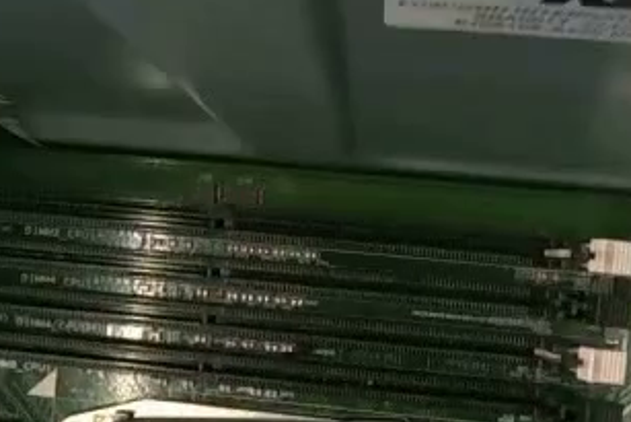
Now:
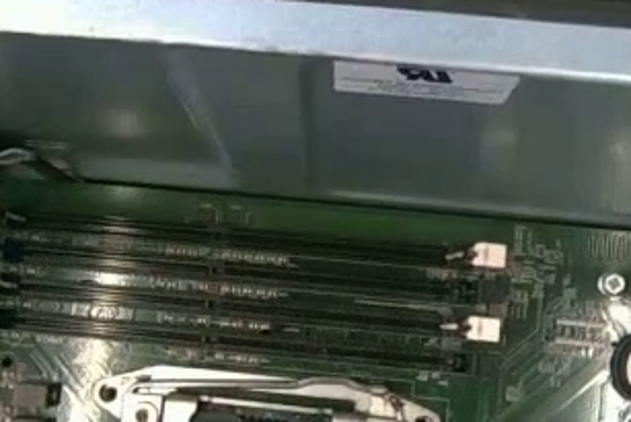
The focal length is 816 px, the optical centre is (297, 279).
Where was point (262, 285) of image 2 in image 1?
[281, 291]
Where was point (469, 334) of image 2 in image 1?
[580, 372]
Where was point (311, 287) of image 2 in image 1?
[350, 294]
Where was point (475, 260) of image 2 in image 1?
[591, 264]
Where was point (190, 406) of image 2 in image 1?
out of view
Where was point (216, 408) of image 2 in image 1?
out of view
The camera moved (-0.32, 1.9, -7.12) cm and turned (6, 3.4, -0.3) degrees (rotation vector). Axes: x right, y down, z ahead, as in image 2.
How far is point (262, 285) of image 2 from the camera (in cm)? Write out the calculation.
In image 1: (281, 291)
Lens distortion: small
Corrected for the turn = (281, 291) rotated by (-6, -3.4, 0.3) degrees = (232, 377)
Disparity in y = 377 - 285 = 92 px
Pixels from centre = 377 - 279 = 98 px
Depth = (focal length · move down - pixels from centre · move ahead) / disparity = (816 · 1.9 - 98 · (-7.12)) / 92 = (1550.4 - (-697.76)) / 92 = 2248.16 / 92 = 24.4 cm
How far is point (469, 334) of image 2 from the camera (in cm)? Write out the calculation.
In image 1: (580, 372)
Lens distortion: small
Corrected for the turn = (580, 372) rotated by (-6, -3.4, 0.3) degrees = (530, 459)
Disparity in y = 459 - 334 = 125 px
Pixels from centre = 459 - 279 = 180 px
Depth = (focal length · move down - pixels from centre · move ahead) / disparity = (816 · 1.9 - 180 · (-7.12)) / 125 = (1550.4 - (-1281.6)) / 125 = 2832 / 125 = 22.7 cm
